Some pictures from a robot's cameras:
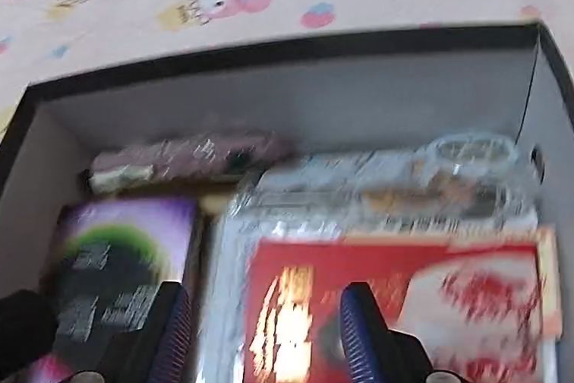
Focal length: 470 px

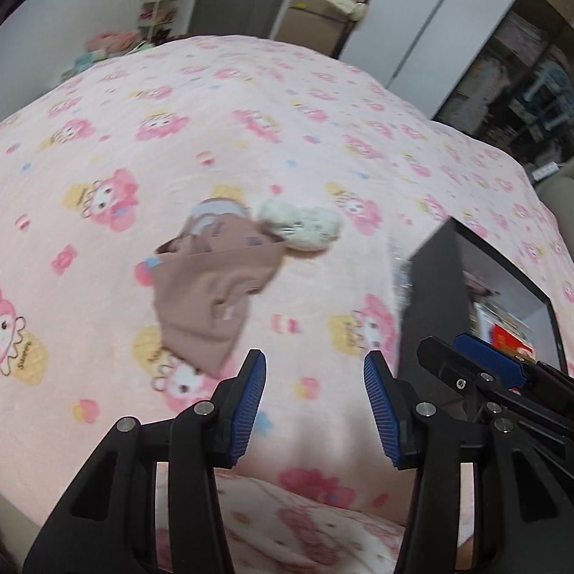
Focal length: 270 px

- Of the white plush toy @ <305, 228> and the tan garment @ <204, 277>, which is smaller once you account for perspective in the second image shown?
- the white plush toy
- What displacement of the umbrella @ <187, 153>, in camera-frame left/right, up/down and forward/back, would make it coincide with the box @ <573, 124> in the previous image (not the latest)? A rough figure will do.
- 175 mm right, 9 mm up, 101 mm back
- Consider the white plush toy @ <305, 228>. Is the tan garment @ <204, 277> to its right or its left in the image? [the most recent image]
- left
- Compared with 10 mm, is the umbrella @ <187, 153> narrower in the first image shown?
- nope
